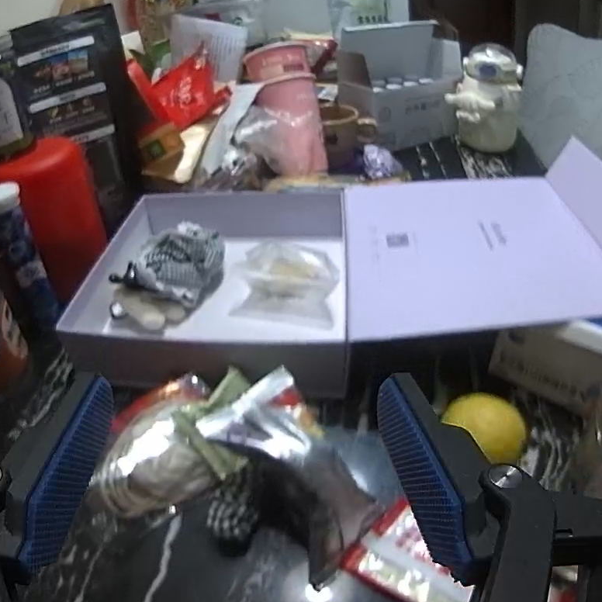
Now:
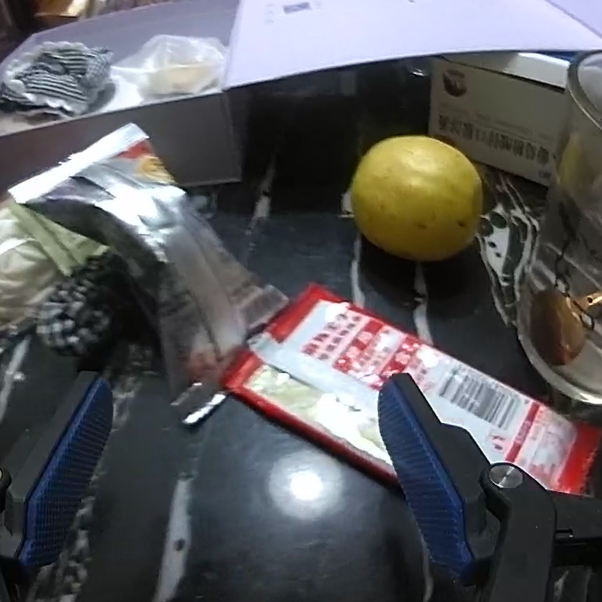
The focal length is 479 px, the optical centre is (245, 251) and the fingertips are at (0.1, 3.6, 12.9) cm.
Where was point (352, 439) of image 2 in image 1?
out of view
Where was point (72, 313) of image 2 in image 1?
[238, 514]
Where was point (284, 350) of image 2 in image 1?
[382, 542]
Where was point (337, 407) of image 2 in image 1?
[416, 580]
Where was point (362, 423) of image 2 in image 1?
[432, 592]
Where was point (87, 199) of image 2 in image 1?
[259, 444]
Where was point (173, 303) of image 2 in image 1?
[322, 521]
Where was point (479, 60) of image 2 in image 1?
[540, 328]
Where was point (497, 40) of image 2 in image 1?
[556, 307]
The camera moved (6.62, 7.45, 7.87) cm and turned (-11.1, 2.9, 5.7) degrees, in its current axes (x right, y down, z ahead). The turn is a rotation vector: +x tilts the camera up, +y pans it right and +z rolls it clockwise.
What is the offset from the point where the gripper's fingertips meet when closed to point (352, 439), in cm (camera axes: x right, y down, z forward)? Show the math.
Same point in image 1: out of view, so can't triangulate
Depth by eye ≈ 15.2 cm
Right of the camera ≈ 3.6 cm
Down from the camera ≈ 6.4 cm
Offset = (right, down, depth) - fingertips = (3.6, 6.4, 15.2) - (0.1, 3.6, 12.9) = (3.5, 2.8, 2.3) cm
Between the fingers? no
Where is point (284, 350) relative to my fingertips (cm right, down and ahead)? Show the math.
Same point in image 1: (382, 542)
Lens distortion: too large to triangulate
Depth by eye ≈ 18.5 cm
Right of the camera = (x - centre x) * depth / focal length = (284 - 245) * 18.5 / 479 = 1.5 cm
Down from the camera = (y - centre y) * depth / focal length = (350 - 251) * 18.5 / 479 = 3.8 cm
Offset = (right, down, depth) - fingertips = (1.5, 3.8, 18.5) - (0.1, 3.6, 12.9) = (1.4, 0.2, 5.6) cm
Between the fingers? no
